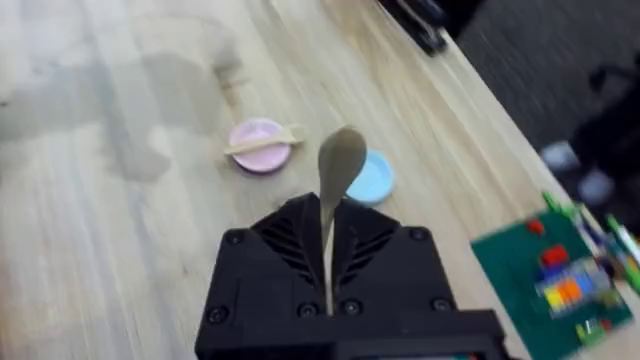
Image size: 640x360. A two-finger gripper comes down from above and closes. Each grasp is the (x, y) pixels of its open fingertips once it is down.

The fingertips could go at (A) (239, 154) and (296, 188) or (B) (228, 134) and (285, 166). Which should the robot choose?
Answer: B

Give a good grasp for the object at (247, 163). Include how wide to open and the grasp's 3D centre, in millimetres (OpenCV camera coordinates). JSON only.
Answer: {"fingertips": [[226, 138], [288, 162]], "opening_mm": 90, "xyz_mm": [-90, -33, 495]}

